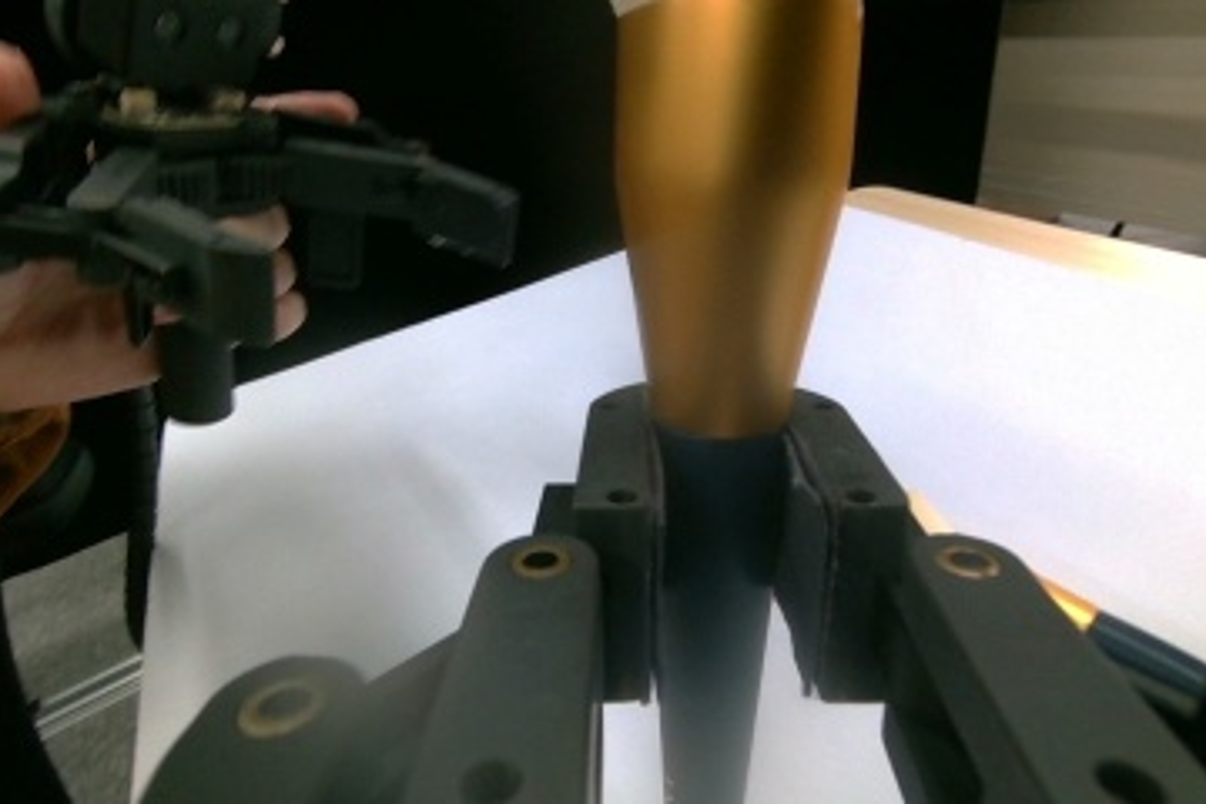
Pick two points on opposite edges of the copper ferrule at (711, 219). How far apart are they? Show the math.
True size ≈ 2.0 cm
Opposite edges: (624, 219), (835, 219)
Apparent size = 835 − 624 = 211 px
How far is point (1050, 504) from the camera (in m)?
0.271
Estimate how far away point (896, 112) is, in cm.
125.5
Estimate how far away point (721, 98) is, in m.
0.062
